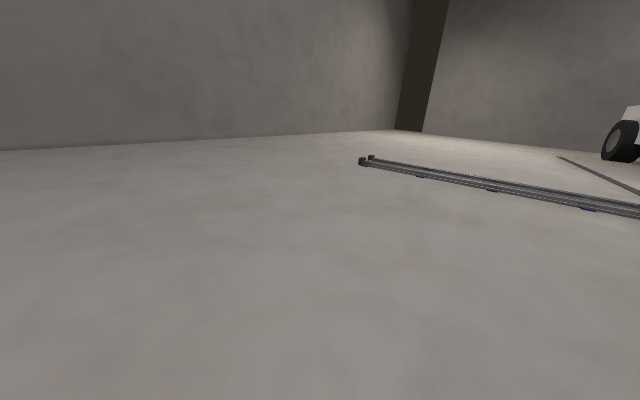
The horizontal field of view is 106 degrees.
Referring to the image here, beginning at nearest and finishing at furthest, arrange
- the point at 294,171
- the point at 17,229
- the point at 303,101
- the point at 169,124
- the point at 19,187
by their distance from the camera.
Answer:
the point at 17,229 < the point at 19,187 < the point at 294,171 < the point at 169,124 < the point at 303,101

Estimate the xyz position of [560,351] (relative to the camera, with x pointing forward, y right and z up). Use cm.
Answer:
(47.3, 46.8, -29.5)

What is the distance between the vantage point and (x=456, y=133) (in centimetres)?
660.1

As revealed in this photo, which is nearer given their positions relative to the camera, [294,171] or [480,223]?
[480,223]

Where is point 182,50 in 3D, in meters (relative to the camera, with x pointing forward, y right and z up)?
(2.291, -1.298, 1.412)

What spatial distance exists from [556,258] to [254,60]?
3.294 m

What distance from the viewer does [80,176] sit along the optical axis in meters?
1.223

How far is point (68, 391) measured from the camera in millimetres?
347

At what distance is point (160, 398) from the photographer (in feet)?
1.140

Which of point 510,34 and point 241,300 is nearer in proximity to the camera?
point 241,300

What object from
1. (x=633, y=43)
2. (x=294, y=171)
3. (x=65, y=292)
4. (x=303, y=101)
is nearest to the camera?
(x=65, y=292)

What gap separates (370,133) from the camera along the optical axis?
5.571 meters

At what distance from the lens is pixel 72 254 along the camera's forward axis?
2.090 feet

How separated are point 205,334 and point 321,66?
14.535ft

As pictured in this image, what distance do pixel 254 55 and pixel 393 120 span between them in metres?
5.970

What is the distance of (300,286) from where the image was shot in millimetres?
589

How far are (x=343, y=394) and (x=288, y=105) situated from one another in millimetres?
3757

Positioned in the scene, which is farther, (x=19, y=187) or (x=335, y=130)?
(x=335, y=130)

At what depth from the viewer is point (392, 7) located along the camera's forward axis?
18.980 ft

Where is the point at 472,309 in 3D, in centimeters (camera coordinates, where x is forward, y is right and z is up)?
(56.1, 35.3, -25.3)

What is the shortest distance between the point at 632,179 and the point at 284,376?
3.787m

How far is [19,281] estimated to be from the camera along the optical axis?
535mm

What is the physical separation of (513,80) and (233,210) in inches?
290.85
